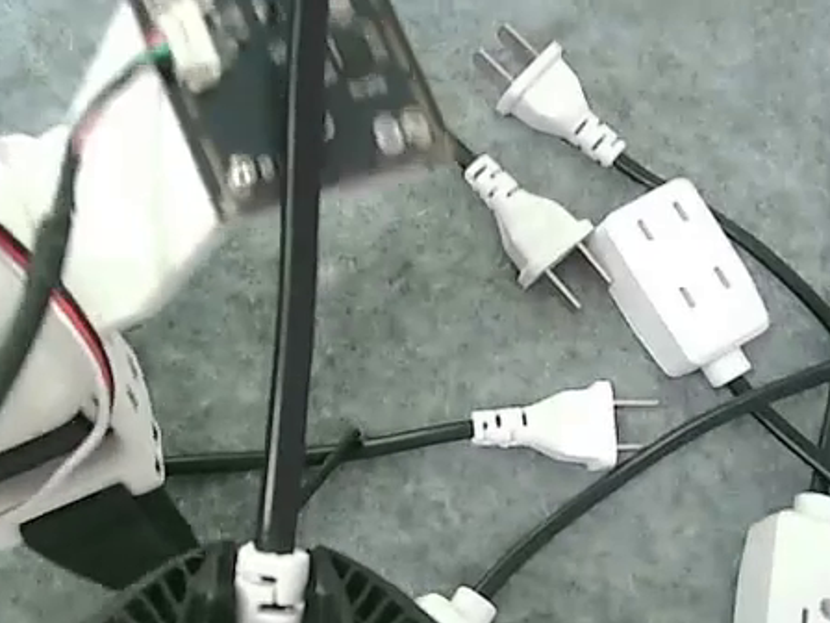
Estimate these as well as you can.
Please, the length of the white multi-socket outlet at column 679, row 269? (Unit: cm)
5.8 cm.
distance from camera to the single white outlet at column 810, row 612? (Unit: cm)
21.3 cm.
